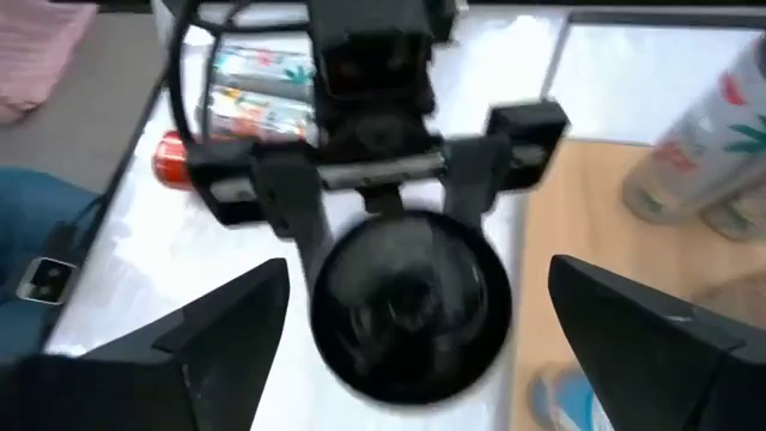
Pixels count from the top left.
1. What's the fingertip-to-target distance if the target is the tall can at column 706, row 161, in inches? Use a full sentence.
The straight-line distance between the gripper tips and the tall can at column 706, row 161 is 9.0 in.
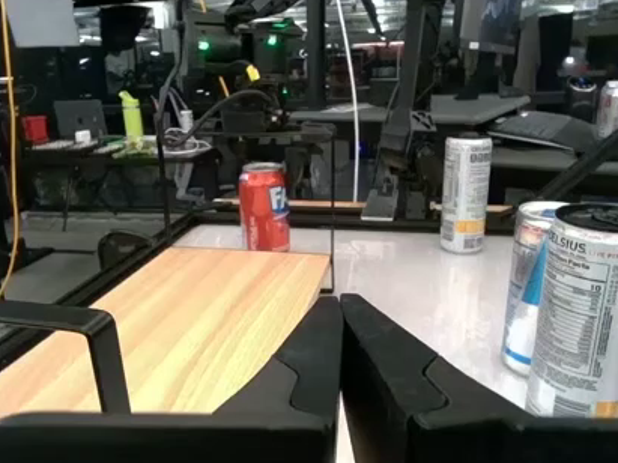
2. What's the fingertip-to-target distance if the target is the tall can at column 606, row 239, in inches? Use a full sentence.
The straight-line distance between the gripper tips and the tall can at column 606, row 239 is 8.5 in.
